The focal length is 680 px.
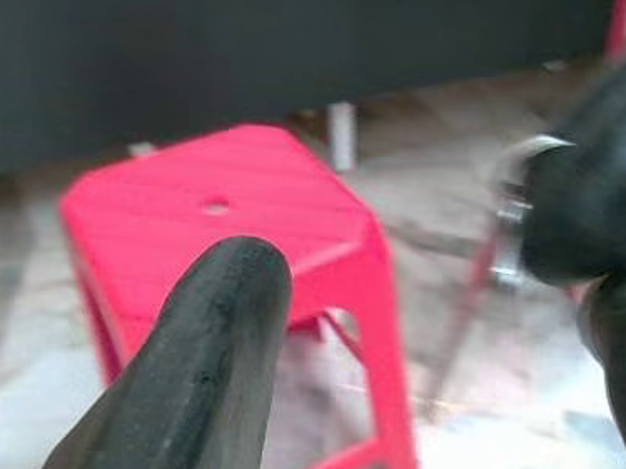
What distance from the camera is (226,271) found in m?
0.09

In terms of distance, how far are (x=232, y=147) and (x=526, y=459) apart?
1.960 ft

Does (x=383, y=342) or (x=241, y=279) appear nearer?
(x=241, y=279)

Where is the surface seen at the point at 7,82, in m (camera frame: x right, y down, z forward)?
(-0.446, -0.223, 1.055)

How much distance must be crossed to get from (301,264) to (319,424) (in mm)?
456

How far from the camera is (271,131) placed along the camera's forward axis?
2.649 ft

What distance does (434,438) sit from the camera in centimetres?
97.5

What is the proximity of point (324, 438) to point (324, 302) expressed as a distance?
1.312 ft

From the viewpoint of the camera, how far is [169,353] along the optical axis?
7.0 centimetres

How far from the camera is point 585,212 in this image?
3.63 inches

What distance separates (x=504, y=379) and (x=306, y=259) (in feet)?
1.81

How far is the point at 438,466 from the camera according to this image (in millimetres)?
940

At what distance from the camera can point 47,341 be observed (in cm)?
119.7

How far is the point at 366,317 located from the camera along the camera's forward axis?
27.69 inches

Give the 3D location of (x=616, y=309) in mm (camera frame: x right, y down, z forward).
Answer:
(40, 10, 85)

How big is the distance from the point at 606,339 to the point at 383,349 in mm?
662

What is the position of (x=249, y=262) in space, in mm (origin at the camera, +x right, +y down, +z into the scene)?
(-8, 4, 93)

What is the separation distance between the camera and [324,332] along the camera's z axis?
1.15m

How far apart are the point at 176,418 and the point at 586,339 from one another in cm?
6.3

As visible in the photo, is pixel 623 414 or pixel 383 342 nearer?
pixel 623 414
